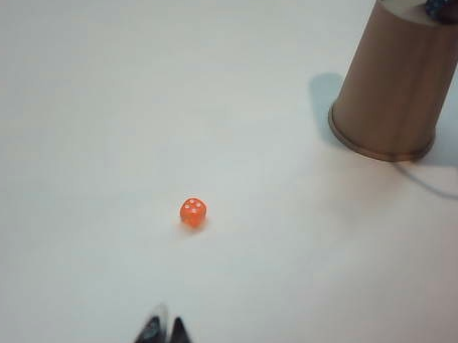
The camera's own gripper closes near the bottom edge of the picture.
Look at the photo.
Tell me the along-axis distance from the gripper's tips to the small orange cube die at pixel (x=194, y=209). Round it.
14 centimeters.
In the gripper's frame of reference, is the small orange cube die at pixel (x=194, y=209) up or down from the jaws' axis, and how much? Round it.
Down 7 centimeters.
